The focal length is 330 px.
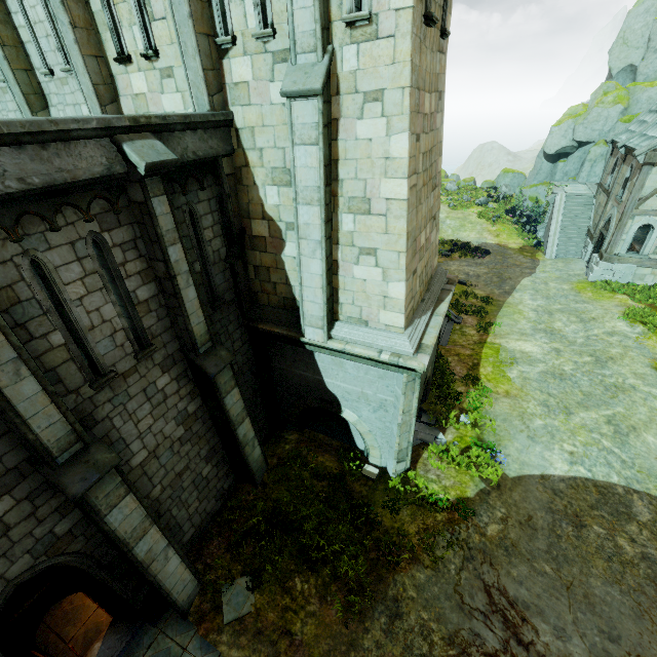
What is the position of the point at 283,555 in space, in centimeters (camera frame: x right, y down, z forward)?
(-121, 614, 887)

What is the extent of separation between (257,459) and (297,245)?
6.53m

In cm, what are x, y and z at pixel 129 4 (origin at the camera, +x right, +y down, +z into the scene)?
(-439, -716, 726)

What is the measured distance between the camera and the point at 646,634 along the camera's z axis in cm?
749

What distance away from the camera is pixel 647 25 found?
27031 millimetres

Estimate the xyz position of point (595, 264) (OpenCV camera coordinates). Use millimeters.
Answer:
(17235, -4135, 21172)

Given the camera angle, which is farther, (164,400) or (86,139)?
(164,400)

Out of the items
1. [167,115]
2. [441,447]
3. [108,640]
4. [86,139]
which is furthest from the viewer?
[441,447]

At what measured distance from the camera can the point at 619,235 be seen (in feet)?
65.2

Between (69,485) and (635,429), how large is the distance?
1654 centimetres

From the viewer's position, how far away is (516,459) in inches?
442

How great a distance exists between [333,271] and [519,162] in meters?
88.4

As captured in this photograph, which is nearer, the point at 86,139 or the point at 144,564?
the point at 86,139

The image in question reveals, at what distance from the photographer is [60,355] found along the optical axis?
5574 millimetres

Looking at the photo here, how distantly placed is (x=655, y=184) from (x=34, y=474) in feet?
92.6

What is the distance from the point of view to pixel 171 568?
24.8 feet

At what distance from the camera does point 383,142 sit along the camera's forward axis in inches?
250

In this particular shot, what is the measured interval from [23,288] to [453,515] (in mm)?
11136

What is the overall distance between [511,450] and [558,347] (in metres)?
7.25

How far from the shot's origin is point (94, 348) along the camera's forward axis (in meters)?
6.06

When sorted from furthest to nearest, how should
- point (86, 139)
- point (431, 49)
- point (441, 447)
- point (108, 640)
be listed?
point (441, 447) > point (108, 640) > point (431, 49) > point (86, 139)

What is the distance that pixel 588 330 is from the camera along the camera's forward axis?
17.1 meters

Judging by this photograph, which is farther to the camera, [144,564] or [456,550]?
[456,550]
